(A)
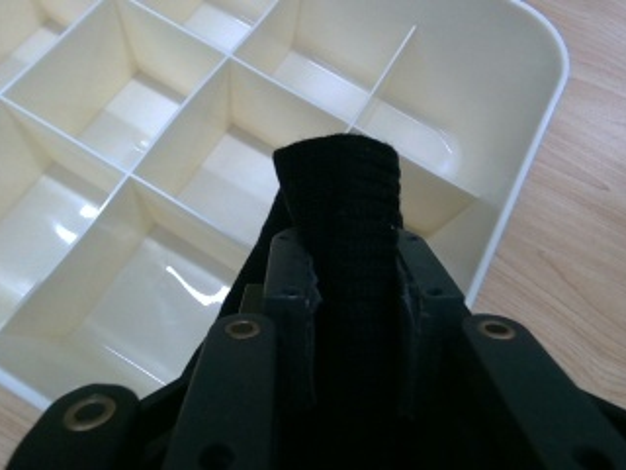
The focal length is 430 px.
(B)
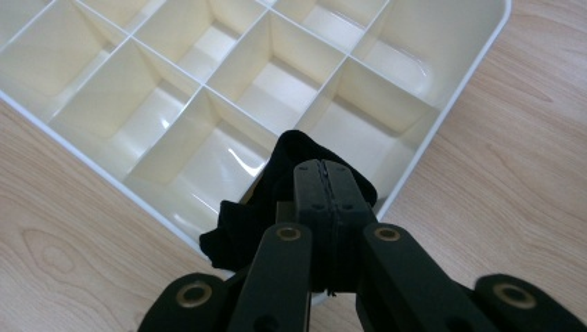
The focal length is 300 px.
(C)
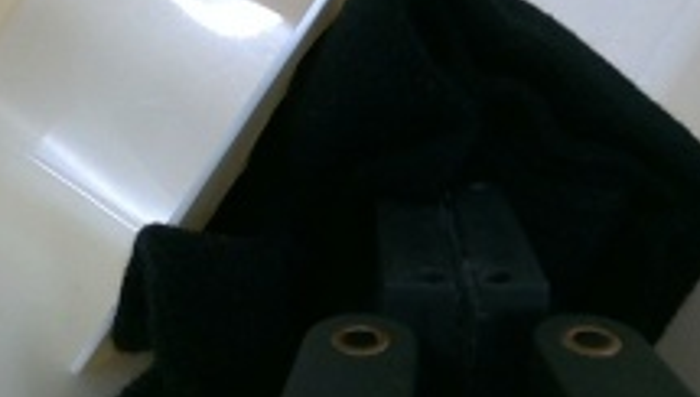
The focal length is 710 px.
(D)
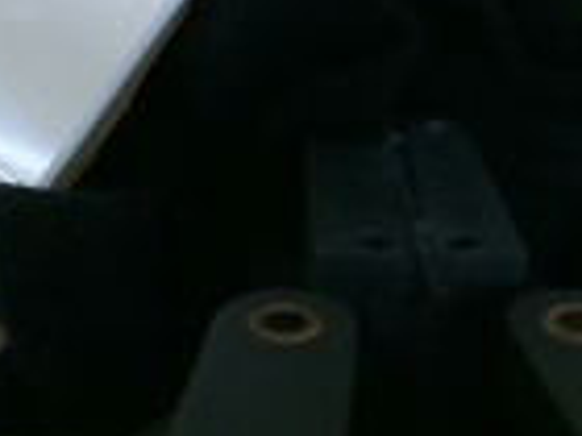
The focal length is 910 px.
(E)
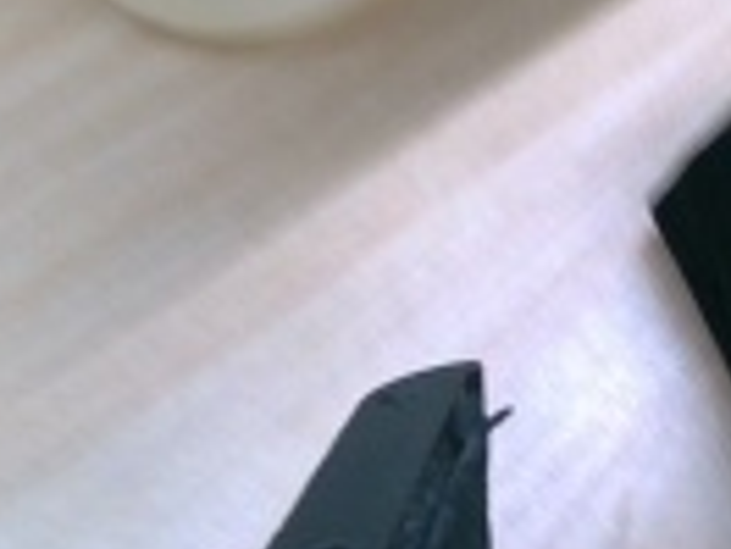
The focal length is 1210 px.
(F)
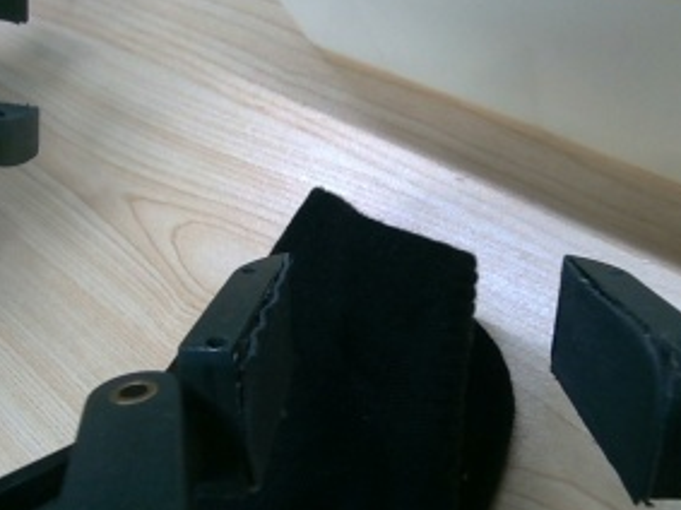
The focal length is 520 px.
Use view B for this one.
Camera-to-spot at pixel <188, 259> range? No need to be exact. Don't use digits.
Twenty centimetres
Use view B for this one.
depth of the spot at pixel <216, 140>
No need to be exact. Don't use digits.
Twenty-one centimetres
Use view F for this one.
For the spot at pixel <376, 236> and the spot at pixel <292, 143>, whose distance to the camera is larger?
The spot at pixel <292, 143>
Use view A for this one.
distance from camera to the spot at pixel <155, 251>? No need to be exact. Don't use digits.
Nineteen centimetres
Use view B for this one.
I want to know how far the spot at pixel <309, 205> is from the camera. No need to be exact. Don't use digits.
Eight centimetres
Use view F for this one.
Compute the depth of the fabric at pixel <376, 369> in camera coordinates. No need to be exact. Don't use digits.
Fifteen centimetres
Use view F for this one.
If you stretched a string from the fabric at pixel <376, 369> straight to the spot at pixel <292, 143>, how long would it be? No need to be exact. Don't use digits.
Nine centimetres
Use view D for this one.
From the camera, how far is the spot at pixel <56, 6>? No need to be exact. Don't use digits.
Fourteen centimetres
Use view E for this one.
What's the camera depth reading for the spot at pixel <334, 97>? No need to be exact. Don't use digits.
Eighteen centimetres
